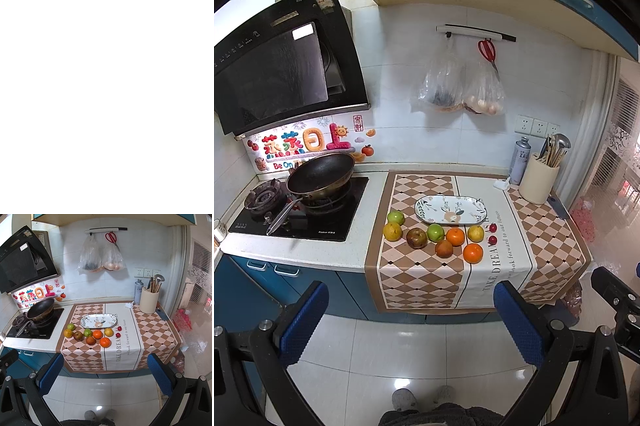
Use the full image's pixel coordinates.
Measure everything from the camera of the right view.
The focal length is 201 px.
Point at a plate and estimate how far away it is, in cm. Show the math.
Pixel: (450, 209)
Edge pixels: (414, 209), (486, 210)
Apparent size = √((486 − 414)² + (210 − 209)²) = 72 px
Actual size ≈ 28.4 cm
Depth = focal length × actual size ÷ apparent size = 201 × 28.4 ÷ 72 = 79.3 cm
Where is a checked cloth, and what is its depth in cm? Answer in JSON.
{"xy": [418, 279], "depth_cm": 62.6}
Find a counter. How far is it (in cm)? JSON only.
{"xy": [355, 245], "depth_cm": 67.3}
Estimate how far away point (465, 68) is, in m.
0.588
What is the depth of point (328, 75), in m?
0.573
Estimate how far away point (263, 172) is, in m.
1.015
